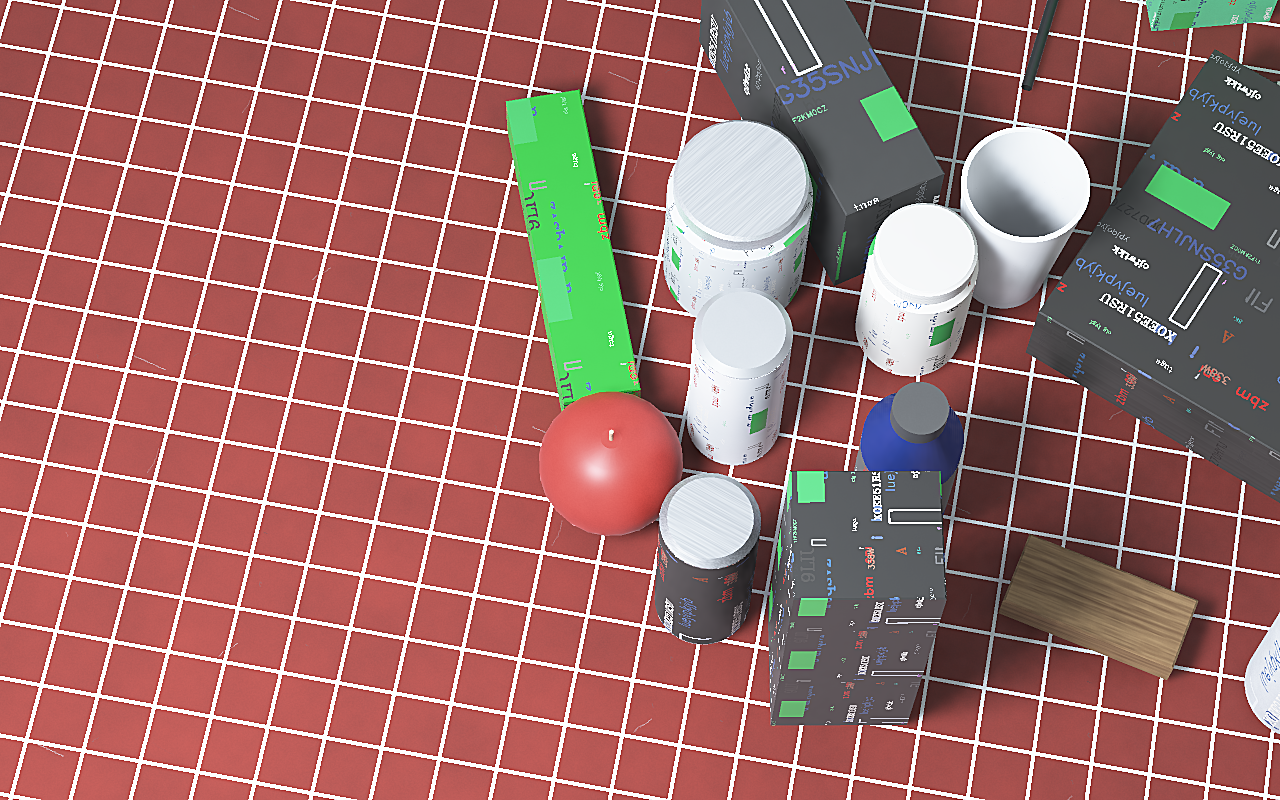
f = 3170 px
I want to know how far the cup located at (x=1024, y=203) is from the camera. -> 6.0 feet.
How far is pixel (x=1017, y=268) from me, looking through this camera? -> 5.8 feet.
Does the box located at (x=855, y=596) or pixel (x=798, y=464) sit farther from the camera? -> Pixel (x=798, y=464).
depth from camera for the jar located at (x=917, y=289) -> 5.6 feet.
